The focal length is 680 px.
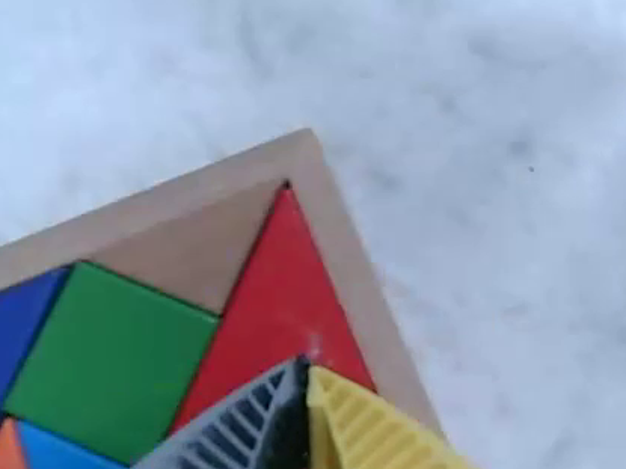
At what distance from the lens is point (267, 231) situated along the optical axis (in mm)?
155

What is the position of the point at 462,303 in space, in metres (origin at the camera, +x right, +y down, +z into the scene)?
(0.035, 0.016, 0.156)

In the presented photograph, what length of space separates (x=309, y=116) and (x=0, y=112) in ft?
0.255

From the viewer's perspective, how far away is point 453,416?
0.150 meters

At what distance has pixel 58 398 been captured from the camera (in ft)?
0.481

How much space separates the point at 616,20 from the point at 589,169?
0.135ft

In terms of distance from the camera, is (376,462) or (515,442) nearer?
(376,462)

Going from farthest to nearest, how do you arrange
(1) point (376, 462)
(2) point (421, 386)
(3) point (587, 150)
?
(3) point (587, 150) > (2) point (421, 386) > (1) point (376, 462)

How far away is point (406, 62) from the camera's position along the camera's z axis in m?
0.174

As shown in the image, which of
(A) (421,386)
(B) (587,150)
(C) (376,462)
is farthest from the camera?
(B) (587,150)

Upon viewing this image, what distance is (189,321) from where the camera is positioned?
0.490 ft

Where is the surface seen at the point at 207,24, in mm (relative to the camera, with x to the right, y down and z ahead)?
(-27, -54, 180)

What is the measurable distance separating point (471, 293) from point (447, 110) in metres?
0.046

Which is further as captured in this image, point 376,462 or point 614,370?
point 614,370

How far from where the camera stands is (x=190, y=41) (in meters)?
0.179

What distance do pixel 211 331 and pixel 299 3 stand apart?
8.9 centimetres

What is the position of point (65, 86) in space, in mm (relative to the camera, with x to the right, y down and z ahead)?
(-62, -37, 178)

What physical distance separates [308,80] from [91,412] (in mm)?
94

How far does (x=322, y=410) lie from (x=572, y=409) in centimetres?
6.6

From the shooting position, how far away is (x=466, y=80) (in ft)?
0.562

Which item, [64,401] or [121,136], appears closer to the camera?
[64,401]

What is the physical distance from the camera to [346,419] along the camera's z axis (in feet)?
0.367

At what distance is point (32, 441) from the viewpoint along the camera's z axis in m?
0.145
